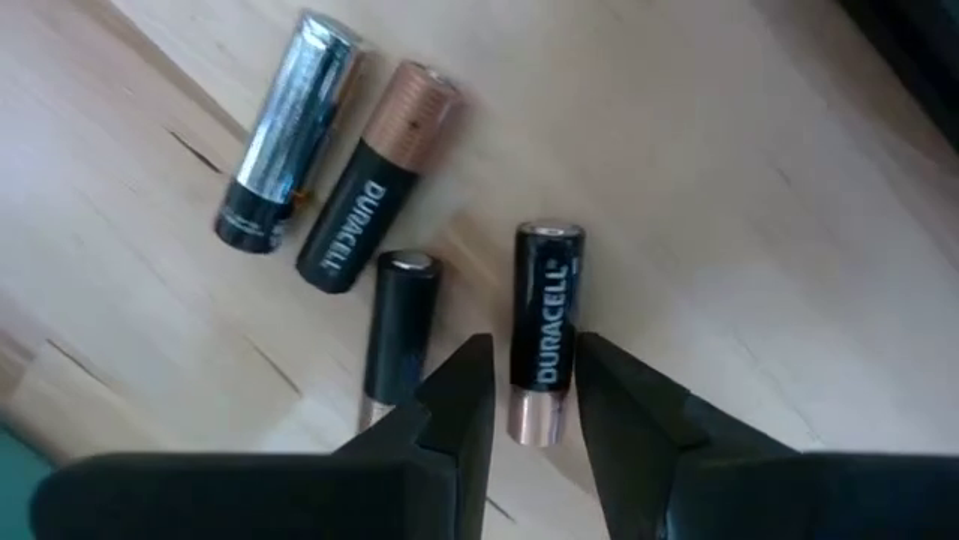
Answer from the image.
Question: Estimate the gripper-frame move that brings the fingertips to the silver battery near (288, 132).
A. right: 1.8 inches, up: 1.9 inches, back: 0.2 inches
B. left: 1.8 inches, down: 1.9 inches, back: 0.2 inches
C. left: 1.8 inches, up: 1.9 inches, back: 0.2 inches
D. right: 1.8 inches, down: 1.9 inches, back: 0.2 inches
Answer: C

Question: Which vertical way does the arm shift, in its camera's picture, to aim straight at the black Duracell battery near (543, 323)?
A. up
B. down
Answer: A

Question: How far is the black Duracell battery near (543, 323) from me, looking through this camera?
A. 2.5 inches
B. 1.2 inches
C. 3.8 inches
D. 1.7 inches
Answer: C

